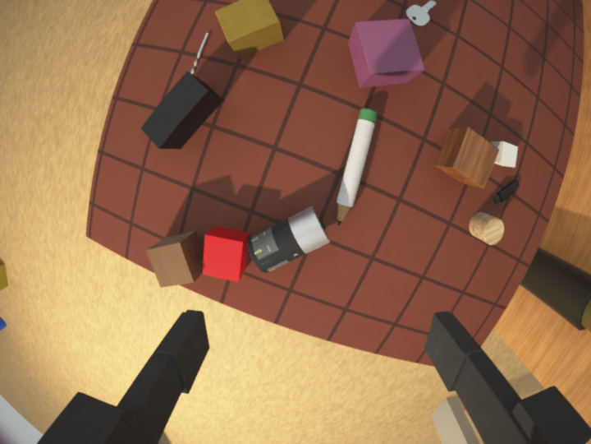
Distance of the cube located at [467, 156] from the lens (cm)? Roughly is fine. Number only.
18

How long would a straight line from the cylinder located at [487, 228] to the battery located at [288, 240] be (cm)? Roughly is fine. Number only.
18

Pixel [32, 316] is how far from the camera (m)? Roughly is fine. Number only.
1.09

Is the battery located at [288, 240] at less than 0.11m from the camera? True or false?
False

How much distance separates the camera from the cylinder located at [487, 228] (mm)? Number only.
204

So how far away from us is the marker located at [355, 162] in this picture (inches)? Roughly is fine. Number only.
8

